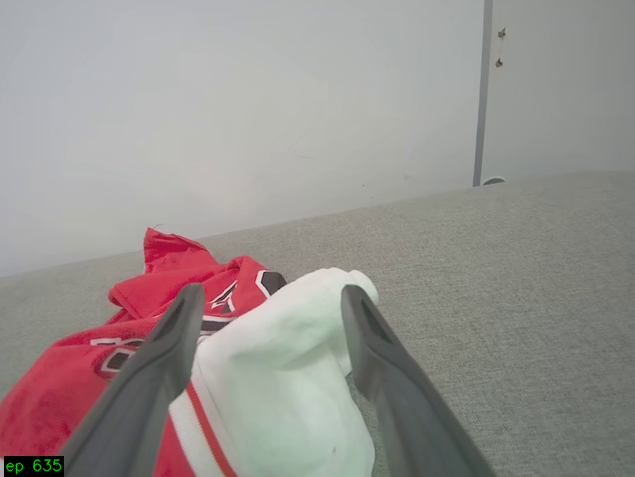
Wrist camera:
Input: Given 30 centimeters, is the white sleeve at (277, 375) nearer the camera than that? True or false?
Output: true
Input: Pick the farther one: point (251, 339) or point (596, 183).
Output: point (596, 183)
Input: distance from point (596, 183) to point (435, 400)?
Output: 39.6 centimeters
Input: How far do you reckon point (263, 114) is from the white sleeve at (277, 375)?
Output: 41.7 centimeters
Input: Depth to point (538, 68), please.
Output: 51.4 centimeters
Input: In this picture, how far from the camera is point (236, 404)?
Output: 13.4 centimeters
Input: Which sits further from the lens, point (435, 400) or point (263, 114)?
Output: point (263, 114)
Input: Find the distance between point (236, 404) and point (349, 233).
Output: 22.1 centimeters
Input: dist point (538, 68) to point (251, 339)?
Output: 57.3 centimeters
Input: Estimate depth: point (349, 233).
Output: 33.4 centimeters
